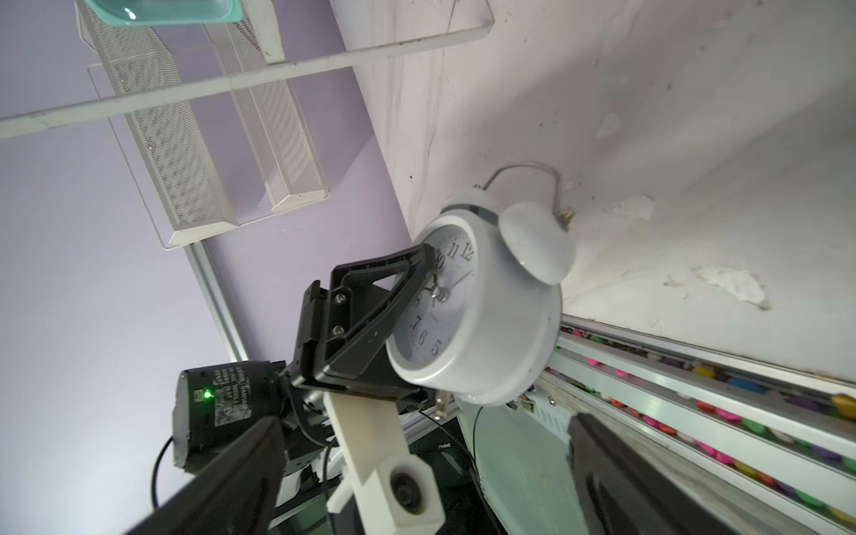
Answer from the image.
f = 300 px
Q1. If the camera may only move in a straight line, which of the white twin-bell clock at x=491, y=353 or the black motor at x=194, y=430 is the shorter trip to bump?
A1. The white twin-bell clock.

Q2. In a mirror-image copy of the picture, is the white twin-bell clock at x=491, y=353 farther right than the black motor at x=194, y=430?
A2. No.

Q3. Turn the picture a full 360 degrees. Is the black motor at x=194, y=430 now to the left or right of the white twin-bell clock at x=491, y=353?
A3. Left.

